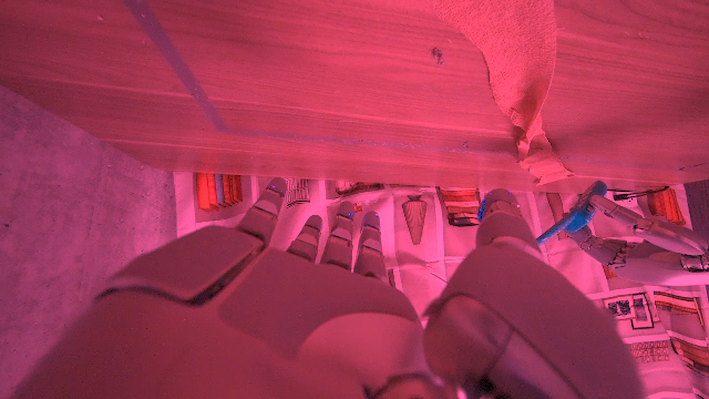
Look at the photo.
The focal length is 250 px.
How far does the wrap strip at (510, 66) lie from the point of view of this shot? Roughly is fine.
around 262 mm
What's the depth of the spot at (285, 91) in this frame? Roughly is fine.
around 302 mm
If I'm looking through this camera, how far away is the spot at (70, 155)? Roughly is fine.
around 379 mm
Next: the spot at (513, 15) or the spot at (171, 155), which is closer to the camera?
the spot at (513, 15)
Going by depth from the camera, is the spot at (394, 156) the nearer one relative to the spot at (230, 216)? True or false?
true
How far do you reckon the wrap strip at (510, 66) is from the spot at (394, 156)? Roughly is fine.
around 267 mm
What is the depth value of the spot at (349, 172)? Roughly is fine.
around 614 mm
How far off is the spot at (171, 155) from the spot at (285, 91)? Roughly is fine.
around 352 mm
